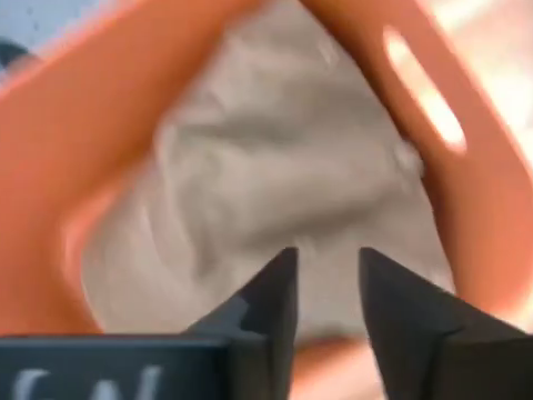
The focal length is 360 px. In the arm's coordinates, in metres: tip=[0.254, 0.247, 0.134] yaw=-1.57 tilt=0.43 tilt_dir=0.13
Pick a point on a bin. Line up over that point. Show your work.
Bin: at (39, 167)
Where the gripper would land: (325, 247)
Gap right in the image ≈ -0.163 m
Gap up in the image ≈ 0.048 m
Image right, in the arm's axes = (cos(yaw), sin(yaw)) = (cos(-1.57), sin(-1.57)) = (0.001, -1.000)
Image up, in the arm's axes = (-sin(yaw), cos(yaw)) = (1.000, 0.001)
Move = gap right · image right + gap up · image up = -0.163 · (0.001, -1.000) + 0.048 · (1.000, 0.001) = (0.048, 0.163) m
Goal = tip + move = (0.254, 0.247) + (0.048, 0.163) = (0.302, 0.410) m
Length of the move = √(0.048² + 0.163²) = 0.170 m
Lined up before moving (within 0.02 m)? 0.170 ≥ 0.02, so no
